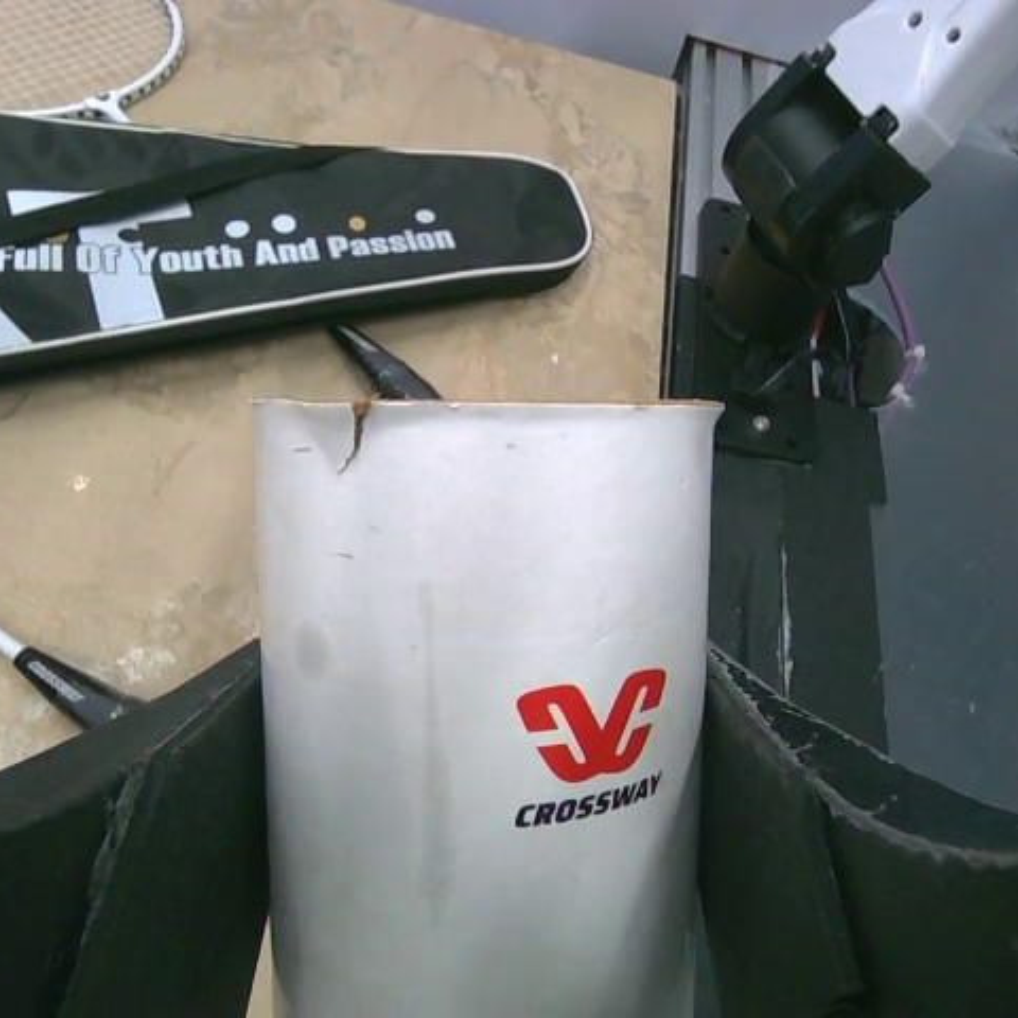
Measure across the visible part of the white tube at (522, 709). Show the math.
Actual size ~ 5.5 cm
Edges: (266, 709), (700, 709)
Size in the image = 700 - 266 = 434 px
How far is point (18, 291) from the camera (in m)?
0.380
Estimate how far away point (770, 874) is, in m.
0.088
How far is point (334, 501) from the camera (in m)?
0.090
